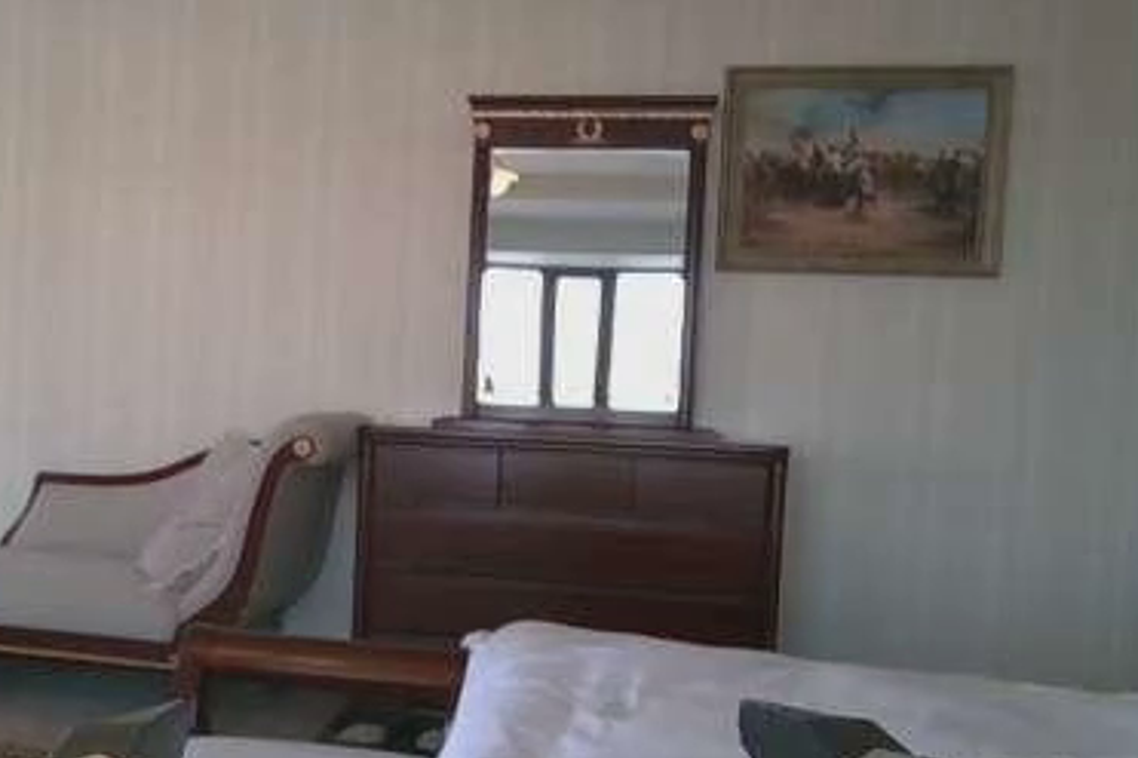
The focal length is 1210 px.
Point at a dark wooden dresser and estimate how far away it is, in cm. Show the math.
Position in the image: (495, 523)
Endpoints: (360, 530), (780, 538)
Span in pixels = √((780 - 360)² + (538 - 530)²) = 420 px
Actual span ≈ 113.5 cm
Depth = focal length × actual span / span in pixels = 1210 × 113.5 / 420 = 327.0 cm
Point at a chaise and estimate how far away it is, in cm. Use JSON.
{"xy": [111, 563], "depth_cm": 371.9}
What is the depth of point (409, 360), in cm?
385.1
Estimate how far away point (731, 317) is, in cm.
366.9
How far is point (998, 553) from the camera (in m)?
3.553
